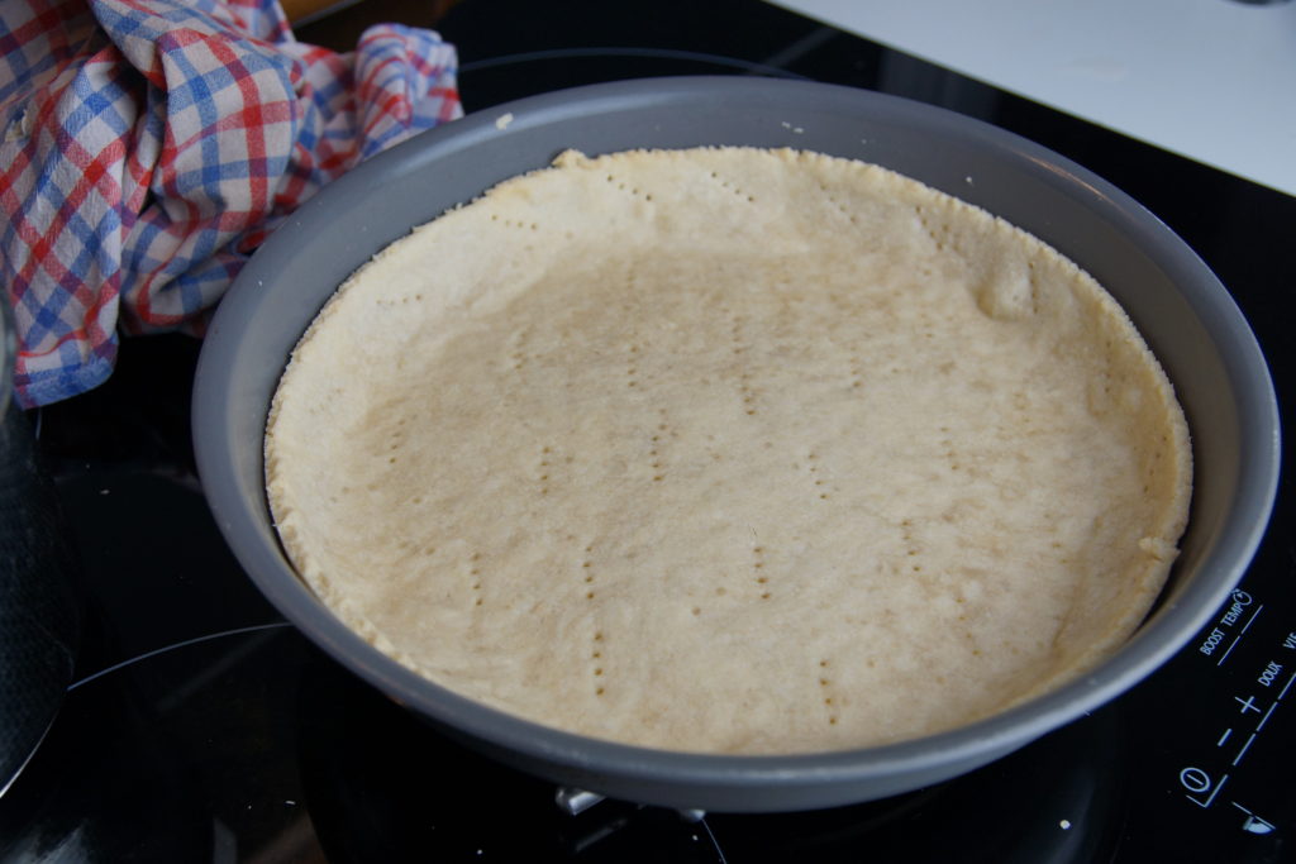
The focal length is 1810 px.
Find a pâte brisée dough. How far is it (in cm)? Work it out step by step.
Location: (727, 452)
Endpoints: (274, 433), (1187, 478)
Size in the image = sqrt((1187 - 274)^2 + (478 - 433)^2) = 914 px
True size: about 25.1 cm
Depth = focal length * true size / size in the image = 1810 * 25.1 / 914 = 49.7 cm
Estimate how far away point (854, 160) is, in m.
0.562
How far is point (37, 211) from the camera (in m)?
0.513
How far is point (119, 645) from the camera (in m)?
0.479
